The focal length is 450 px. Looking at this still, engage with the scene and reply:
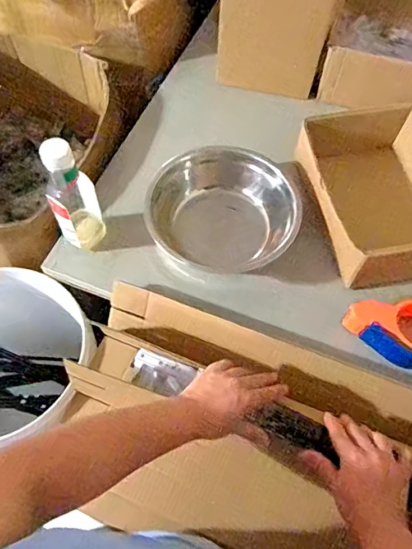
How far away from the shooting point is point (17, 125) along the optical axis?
1.074 meters

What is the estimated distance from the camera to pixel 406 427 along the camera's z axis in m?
0.617

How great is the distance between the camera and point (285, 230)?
2.425ft

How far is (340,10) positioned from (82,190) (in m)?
0.718

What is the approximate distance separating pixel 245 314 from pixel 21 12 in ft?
2.692

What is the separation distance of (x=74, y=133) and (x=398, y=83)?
75.3 centimetres

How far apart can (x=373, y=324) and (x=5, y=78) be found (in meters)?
0.943

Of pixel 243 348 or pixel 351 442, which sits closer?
pixel 351 442

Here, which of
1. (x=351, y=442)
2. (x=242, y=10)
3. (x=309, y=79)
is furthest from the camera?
(x=309, y=79)

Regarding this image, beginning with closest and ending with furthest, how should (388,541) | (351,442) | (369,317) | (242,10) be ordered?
1. (388,541)
2. (351,442)
3. (369,317)
4. (242,10)

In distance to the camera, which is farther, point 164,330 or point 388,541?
point 164,330

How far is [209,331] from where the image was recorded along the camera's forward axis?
2.298 feet

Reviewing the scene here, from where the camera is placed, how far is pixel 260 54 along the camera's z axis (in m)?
0.892

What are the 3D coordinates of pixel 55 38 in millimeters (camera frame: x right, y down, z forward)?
(-335, -525, 995)

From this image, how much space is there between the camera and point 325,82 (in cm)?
92.3

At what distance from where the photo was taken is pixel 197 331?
70.2 centimetres

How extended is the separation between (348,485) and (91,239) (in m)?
0.523

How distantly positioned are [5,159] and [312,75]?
73.6 centimetres

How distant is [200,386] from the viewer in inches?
22.25

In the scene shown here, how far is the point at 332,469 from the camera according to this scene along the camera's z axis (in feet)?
1.735

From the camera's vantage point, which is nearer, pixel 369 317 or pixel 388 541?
pixel 388 541

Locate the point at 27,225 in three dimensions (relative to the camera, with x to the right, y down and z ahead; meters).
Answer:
(-0.299, -0.082, 0.746)

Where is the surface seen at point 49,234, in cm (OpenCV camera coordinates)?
(-26.7, -6.9, 76.2)
